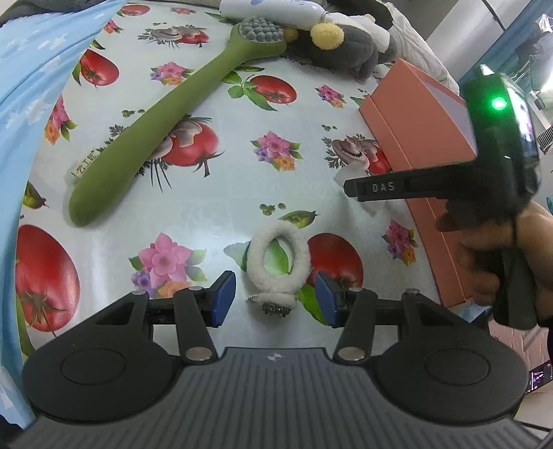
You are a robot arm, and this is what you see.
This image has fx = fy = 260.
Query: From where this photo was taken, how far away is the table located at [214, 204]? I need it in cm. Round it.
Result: 22
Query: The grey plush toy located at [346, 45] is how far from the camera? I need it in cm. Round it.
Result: 36
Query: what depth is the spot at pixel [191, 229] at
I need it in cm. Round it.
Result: 20
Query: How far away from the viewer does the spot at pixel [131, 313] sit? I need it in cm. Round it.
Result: 8
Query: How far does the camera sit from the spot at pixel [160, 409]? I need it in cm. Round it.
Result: 4
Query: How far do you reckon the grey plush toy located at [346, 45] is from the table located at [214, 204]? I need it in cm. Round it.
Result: 35
